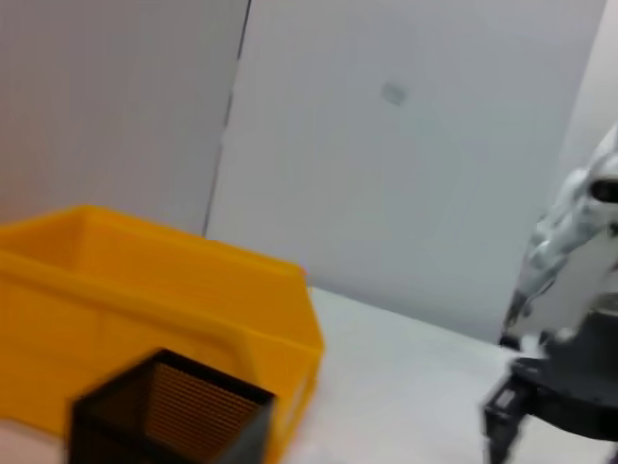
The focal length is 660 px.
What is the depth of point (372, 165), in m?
0.817
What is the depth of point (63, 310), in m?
0.409
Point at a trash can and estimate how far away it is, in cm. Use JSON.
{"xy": [161, 288], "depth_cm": 53.1}
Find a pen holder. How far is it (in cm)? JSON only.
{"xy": [171, 419], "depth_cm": 36.4}
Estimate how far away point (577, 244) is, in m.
1.888
